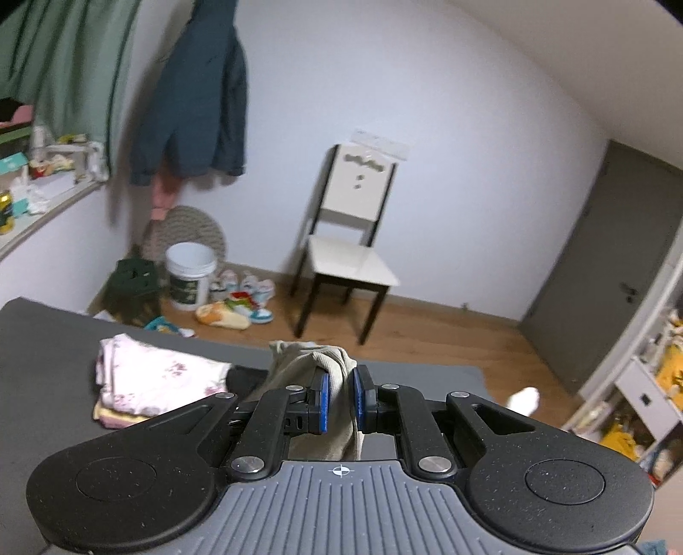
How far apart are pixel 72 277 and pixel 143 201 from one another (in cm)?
67.0

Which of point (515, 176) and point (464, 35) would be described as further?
point (515, 176)

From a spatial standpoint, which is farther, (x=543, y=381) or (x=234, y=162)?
(x=543, y=381)

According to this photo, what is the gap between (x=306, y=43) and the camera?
121.2 cm

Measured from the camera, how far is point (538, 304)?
8.019 feet

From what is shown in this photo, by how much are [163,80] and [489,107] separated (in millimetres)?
1759

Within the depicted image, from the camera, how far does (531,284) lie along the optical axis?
239.7 cm

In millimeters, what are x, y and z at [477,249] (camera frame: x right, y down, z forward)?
(956, -322, 2095)

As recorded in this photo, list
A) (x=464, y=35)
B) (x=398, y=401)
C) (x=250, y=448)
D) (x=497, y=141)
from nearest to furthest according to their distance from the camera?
1. (x=250, y=448)
2. (x=398, y=401)
3. (x=464, y=35)
4. (x=497, y=141)

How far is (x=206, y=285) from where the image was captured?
146.1 centimetres

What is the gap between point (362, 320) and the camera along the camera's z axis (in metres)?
1.922

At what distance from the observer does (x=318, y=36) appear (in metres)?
1.198

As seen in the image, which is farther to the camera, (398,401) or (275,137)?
(275,137)

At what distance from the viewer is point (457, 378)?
920 millimetres

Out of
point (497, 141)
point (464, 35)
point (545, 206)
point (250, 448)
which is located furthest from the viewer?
point (545, 206)

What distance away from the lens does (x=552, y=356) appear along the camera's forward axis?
2207 mm

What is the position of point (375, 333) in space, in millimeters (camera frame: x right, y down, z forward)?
(192, 223, 1851)

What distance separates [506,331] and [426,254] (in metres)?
1.168

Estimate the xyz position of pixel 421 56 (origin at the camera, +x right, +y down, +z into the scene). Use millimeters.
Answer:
(434, -1307, 1342)

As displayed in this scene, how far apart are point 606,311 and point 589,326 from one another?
0.628 feet

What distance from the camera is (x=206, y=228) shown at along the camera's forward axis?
5.404ft

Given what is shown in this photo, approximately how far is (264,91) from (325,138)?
411 millimetres

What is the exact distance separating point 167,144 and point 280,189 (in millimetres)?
735
